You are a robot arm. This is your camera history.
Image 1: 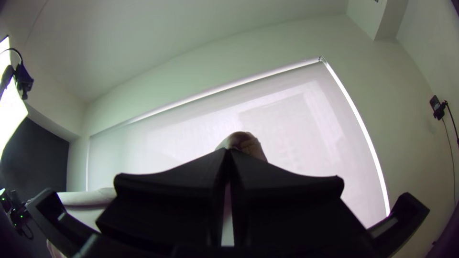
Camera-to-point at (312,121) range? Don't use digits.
six hundred seventy-two millimetres
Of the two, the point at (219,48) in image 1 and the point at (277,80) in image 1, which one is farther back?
the point at (219,48) in image 1
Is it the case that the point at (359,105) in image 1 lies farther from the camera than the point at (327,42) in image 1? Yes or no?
no
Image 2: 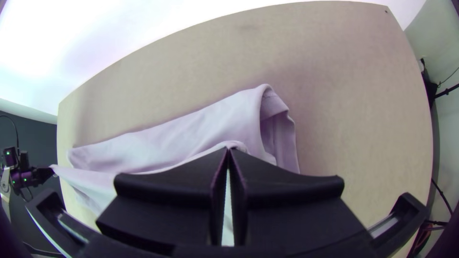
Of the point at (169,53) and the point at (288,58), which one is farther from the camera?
the point at (169,53)
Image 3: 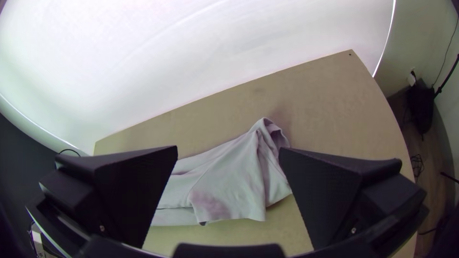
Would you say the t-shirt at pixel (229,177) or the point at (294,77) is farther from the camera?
the point at (294,77)
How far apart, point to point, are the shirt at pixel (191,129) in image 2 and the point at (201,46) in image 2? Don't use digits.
one hundred thirty-two millimetres
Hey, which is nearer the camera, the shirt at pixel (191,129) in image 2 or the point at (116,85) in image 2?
the shirt at pixel (191,129) in image 2
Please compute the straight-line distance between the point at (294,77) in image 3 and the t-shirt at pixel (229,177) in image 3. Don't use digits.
two hundred eighty-nine millimetres
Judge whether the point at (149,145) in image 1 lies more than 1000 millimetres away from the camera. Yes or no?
no
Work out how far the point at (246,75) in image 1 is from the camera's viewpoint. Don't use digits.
eight hundred forty-five millimetres
